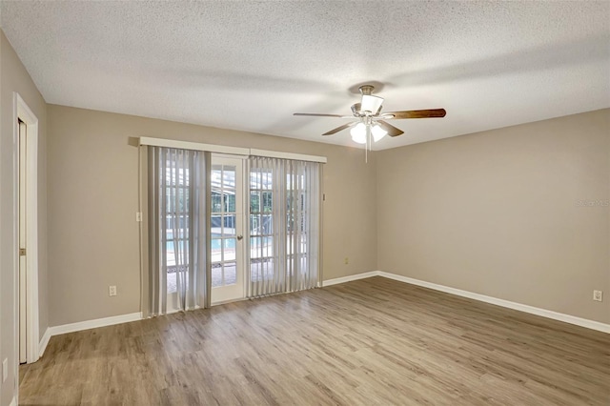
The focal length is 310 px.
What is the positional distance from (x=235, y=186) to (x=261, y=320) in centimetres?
192

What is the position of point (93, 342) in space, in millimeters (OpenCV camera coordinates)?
(-2156, 1426, 3150)

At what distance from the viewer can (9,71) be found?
2039mm

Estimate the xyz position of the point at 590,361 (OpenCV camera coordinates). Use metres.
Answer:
(2.59, 1.44, 2.79)

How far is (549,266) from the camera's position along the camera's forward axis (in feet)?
12.8

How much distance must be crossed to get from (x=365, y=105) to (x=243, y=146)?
238cm

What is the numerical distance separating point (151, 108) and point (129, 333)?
251 cm

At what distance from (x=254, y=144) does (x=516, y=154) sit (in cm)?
367

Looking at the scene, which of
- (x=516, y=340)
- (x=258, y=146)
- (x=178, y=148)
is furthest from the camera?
(x=258, y=146)

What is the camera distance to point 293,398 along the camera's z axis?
227cm

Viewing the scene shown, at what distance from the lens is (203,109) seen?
139 inches

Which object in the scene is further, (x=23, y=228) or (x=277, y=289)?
(x=277, y=289)

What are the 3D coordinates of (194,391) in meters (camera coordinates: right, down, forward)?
(-0.84, 1.43, 2.35)

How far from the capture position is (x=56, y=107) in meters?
3.35

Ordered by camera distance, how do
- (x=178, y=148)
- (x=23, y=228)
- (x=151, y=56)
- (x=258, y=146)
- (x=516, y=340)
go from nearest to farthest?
(x=151, y=56)
(x=23, y=228)
(x=516, y=340)
(x=178, y=148)
(x=258, y=146)

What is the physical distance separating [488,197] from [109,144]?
5.09 meters

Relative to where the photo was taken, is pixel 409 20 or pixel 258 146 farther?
pixel 258 146

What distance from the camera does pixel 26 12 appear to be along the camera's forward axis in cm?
177

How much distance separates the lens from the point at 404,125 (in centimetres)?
423

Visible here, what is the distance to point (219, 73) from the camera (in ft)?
8.48

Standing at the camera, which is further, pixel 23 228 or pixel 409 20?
pixel 23 228

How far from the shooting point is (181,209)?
4.00m

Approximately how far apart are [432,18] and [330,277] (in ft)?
14.4
